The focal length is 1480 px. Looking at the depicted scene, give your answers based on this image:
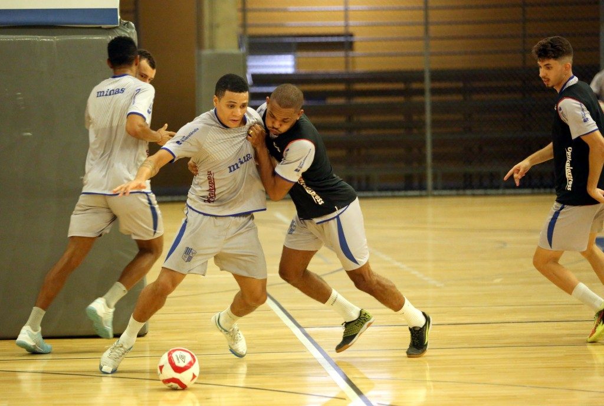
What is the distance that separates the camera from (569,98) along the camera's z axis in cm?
827

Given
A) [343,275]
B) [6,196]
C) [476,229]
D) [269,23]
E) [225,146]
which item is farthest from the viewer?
[269,23]

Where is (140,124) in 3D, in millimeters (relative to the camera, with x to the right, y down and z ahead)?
(-922, -450, 8445)

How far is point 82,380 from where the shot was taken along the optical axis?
25.2 ft

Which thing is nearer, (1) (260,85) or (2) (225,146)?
(2) (225,146)

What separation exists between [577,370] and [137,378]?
2307 mm

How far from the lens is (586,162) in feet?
27.8

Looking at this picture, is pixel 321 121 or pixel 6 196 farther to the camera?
pixel 321 121

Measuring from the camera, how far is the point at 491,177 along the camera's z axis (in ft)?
103

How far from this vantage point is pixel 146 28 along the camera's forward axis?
31.3 meters

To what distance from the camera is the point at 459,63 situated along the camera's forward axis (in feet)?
109

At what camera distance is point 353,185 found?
103ft

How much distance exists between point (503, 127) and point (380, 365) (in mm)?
24745

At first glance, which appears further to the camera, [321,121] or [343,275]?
[321,121]

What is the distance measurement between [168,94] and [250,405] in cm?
2495

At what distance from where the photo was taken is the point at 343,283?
13.2m

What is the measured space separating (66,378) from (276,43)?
24731 millimetres

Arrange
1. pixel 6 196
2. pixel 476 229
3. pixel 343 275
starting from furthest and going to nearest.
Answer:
1. pixel 476 229
2. pixel 343 275
3. pixel 6 196

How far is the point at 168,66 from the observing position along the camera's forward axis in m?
31.6

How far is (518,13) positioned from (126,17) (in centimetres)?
869

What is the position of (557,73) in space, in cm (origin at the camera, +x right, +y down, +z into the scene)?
(146, -74, 845)

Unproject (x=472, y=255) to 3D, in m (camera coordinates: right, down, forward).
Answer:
(1.81, 0.56, 15.74)

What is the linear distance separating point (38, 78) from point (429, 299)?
383 centimetres
